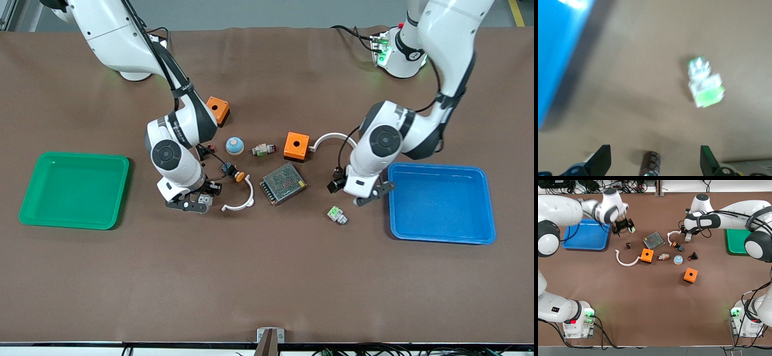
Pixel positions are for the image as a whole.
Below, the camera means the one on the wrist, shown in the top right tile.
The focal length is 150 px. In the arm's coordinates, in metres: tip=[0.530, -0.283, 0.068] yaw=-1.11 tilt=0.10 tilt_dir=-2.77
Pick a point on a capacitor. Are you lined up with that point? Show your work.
Capacitor: at (650, 168)
Going straight down, the gripper lands at: (658, 127)
Gap right in the picture: about -0.011 m
Gap up in the picture: about -0.048 m
Picture right, in the arm's axes = (cos(yaw), sin(yaw)) = (cos(-1.11), sin(-1.11)) = (0.445, -0.896)
Picture up, in the arm's axes = (-sin(yaw), cos(yaw)) = (0.896, 0.445)
Move = gap right * picture right + gap up * picture up = -0.011 * (0.445, -0.896) + (-0.048) * (0.896, 0.445) = (-0.048, -0.012) m
Target = tip + move = (0.530, -0.283) + (-0.048, -0.012) = (0.482, -0.295) m
Length of the move = sqrt((-0.048)^2 + (-0.012)^2) = 0.049 m
Lined up (within 0.02 m)? 0.049 >= 0.02, so no
